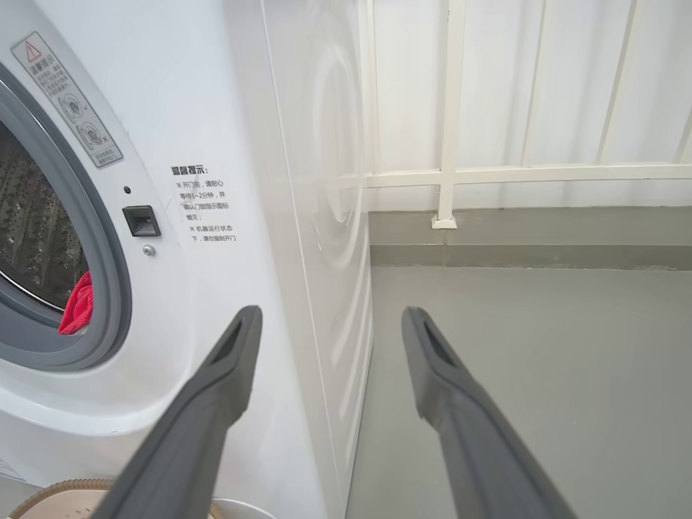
Can you tell me whether the spot at 254,450 or the spot at 454,280 is closer to the camera? the spot at 254,450
In this picture, how far from the camera is the printed notice at 203,205, in cm? No need to be exact. Say it as you would aloud. twenty centimetres
Is the spot at 578,242 nearer the camera than the spot at 44,81 is? no
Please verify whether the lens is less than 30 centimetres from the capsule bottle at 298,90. no capsule bottle in view
I'd like the distance from the camera to the grey warning sticker. [cm] No need to be exact. Say it as you would aloud. twenty-one centimetres
